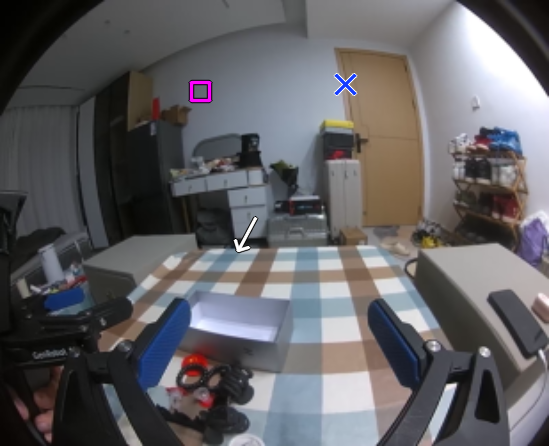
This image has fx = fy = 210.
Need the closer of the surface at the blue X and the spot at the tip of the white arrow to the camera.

the spot at the tip of the white arrow

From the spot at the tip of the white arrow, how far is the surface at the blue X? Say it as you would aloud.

seven feet

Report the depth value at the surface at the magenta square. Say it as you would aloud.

six feet

